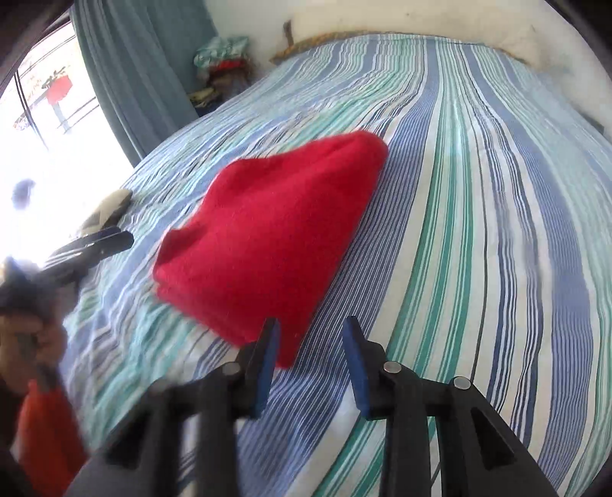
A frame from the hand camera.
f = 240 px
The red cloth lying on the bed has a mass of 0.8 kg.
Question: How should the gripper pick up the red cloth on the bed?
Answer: Pinch an edge of the cloth gently and lift slowly, so the striped bedding underneath isn't grabbed too.

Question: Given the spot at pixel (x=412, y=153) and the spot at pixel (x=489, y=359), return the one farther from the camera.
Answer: The spot at pixel (x=412, y=153).

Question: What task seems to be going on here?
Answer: A folded red cloth item on a striped bed seems to be getting handled or folded with grippers.

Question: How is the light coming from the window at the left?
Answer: The window is very bright and looks washed out compared with the rest of the room.

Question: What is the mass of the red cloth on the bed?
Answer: 0.8 kg

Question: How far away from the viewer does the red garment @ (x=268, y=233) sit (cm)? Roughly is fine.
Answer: 18cm.

